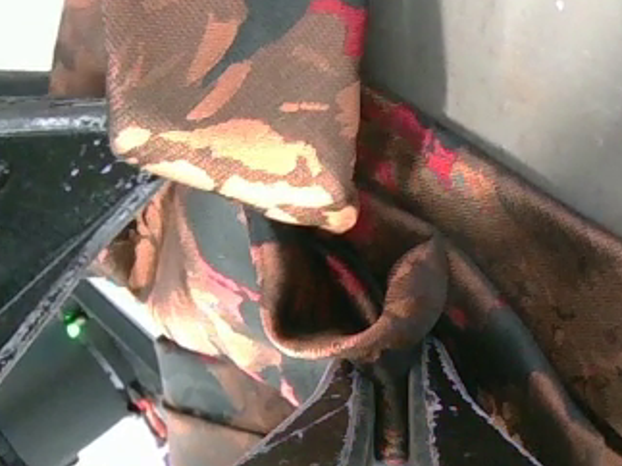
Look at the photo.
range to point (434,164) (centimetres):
11.8
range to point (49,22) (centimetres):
22.2
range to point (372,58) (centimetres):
12.2
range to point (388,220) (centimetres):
12.3
